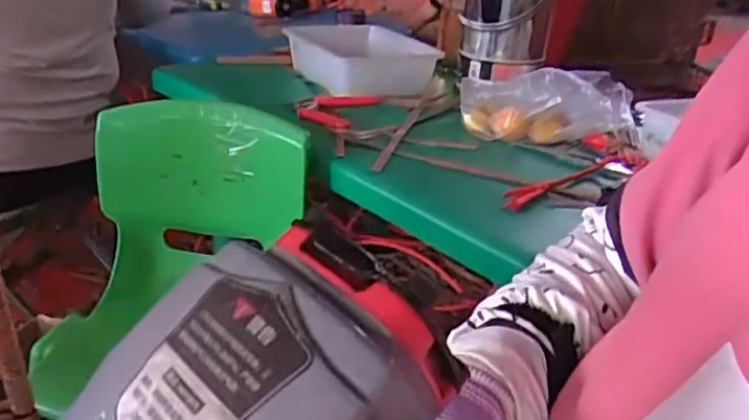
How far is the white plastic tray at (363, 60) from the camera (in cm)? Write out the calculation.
Endpoints: (289, 51), (443, 55)
True span ≈ 27.6 cm
Span in the image = √((443 − 289)² + (55 − 51)²) = 154 px
Focal length ≈ 650 px
Depth = focal length × true span ÷ span in the image = 650 × 27.6 ÷ 154 = 116.5 cm
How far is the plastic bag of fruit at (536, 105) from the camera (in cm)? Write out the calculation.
Endpoints: (460, 108), (632, 101)
True span ≈ 25.0 cm
Span in the image = √((632 − 460)² + (108 − 101)²) = 172 px
Depth = focal length × true span ÷ span in the image = 650 × 25.0 ÷ 172 = 94.5 cm
